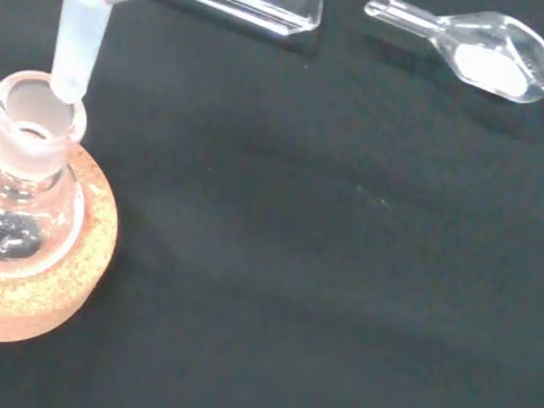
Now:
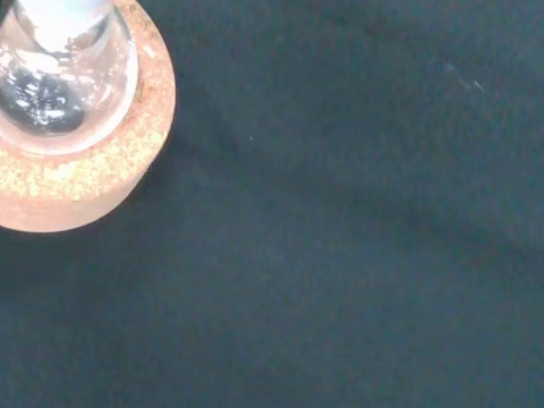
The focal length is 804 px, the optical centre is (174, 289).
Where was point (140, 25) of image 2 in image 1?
[87, 168]
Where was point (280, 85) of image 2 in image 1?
[212, 207]
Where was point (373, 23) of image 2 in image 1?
[290, 152]
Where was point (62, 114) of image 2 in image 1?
[20, 242]
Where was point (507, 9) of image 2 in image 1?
[408, 136]
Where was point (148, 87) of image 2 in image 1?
[93, 219]
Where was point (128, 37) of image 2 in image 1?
[75, 179]
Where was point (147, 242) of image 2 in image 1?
[97, 347]
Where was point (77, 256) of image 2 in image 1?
[36, 362]
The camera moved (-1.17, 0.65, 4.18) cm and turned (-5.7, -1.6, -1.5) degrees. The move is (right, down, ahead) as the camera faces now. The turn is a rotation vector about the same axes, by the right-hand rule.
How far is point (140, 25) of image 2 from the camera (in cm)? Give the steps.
Same point in image 1: (87, 168)
Lens distortion: small
Without the rotation = (87, 168) rotated by (5.7, 1.6, 1.5) degrees = (112, 83)
Shift in y = 83 − 25 = 58 px
Pixels from centre = 83 − 289 = -206 px
Depth = (focal length × move down − pixels from centre × move ahead) / shift = (804 × 0.65 − (-206) × 4.18) / 58 = (522.6 − (-861.08)) / 58 = 1383.68 / 58 = 23.9 cm
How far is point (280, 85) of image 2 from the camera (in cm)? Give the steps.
Same point in image 1: (212, 207)
Lens distortion: small
Without the rotation = (212, 207) rotated by (5.7, 1.6, 1.5) degrees = (239, 126)
Shift in x = 239 − 280 = -41 px
Pixels from centre = 239 − 174 = 65 px
Depth = (focal length × move right − pixels from centre × move ahead) / shift = (804 × (-1.17) − 65 × 4.18) / (-41) = (-940.68 − 271.7) / (-41) = -1212.38 / (-41) = 29.6 cm
